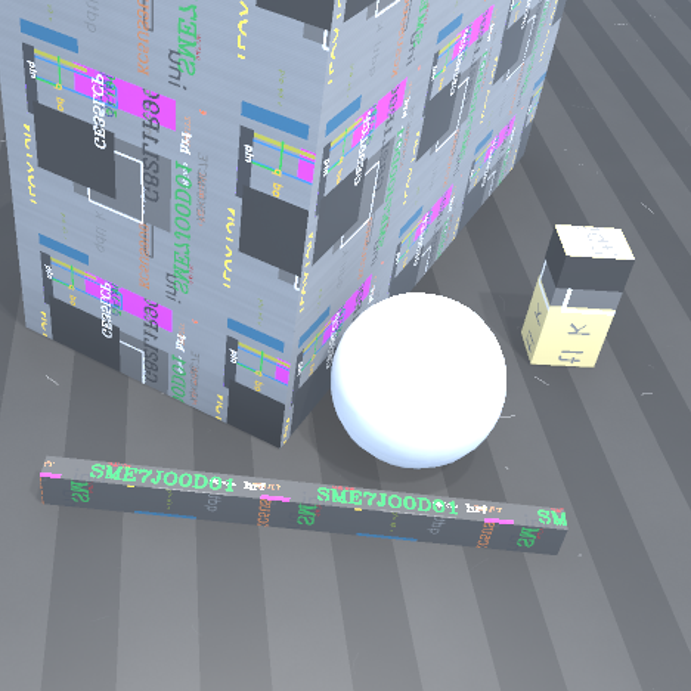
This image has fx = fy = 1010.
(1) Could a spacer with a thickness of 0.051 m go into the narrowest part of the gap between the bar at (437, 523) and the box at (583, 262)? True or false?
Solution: true
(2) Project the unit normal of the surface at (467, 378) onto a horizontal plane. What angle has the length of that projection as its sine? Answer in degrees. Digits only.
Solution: 49
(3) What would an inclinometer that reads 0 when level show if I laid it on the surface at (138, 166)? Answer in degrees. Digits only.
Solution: 90
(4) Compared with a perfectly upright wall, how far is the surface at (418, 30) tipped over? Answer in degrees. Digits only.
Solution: 0
